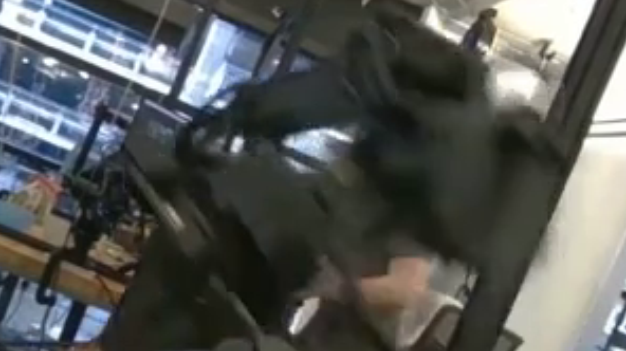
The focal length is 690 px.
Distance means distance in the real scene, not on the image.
<question>distance from the spot at pixel (233, 275) to the spot at pixel (51, 149)?</question>
<answer>4.06 m</answer>
<question>Can you tell me which is farther away, the spot at pixel (233, 275) or the spot at pixel (588, 185)?</question>
<answer>The spot at pixel (588, 185)</answer>
<question>Kindly provide the distance between the spot at pixel (491, 28) and the spot at pixel (569, 1).</question>
<answer>0.50 m</answer>
